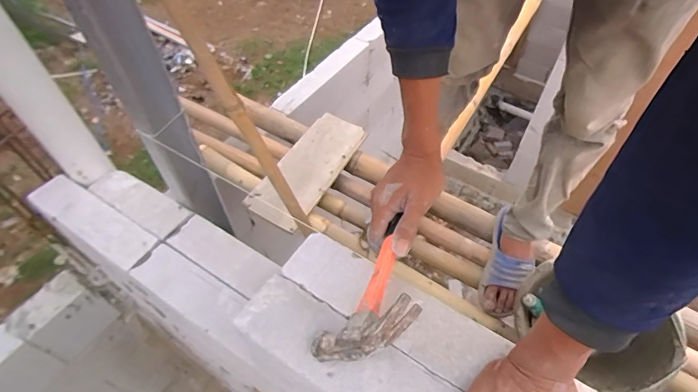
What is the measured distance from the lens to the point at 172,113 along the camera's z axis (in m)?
0.667

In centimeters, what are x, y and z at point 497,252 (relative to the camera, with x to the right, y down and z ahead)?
(37.2, 13.9, 99.3)

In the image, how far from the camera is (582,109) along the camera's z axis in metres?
0.637

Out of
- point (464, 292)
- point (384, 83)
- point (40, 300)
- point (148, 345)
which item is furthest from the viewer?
point (384, 83)

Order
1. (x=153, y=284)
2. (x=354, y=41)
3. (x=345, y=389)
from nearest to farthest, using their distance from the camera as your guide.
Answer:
(x=345, y=389), (x=153, y=284), (x=354, y=41)

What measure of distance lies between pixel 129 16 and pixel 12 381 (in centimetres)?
105.4

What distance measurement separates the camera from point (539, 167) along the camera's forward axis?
822 mm

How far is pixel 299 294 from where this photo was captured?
479mm

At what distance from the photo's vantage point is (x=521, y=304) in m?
0.801

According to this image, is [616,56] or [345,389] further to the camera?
[616,56]

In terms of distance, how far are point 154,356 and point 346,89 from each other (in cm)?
131.9

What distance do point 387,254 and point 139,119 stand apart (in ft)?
1.405

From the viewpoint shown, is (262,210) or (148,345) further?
(148,345)

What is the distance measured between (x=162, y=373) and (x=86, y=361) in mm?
407

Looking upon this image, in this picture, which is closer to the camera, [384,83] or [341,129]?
[341,129]

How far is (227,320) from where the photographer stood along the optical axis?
657 mm

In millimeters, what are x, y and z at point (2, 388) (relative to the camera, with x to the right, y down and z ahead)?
(-859, 477, 1088)

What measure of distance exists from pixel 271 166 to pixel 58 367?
3.429ft

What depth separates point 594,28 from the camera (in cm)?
56.0

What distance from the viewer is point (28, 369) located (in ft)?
3.689

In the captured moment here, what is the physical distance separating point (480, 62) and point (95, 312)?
1.242 metres

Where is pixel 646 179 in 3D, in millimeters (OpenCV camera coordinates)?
(179, -10, 232)

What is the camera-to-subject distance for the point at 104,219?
80.9cm
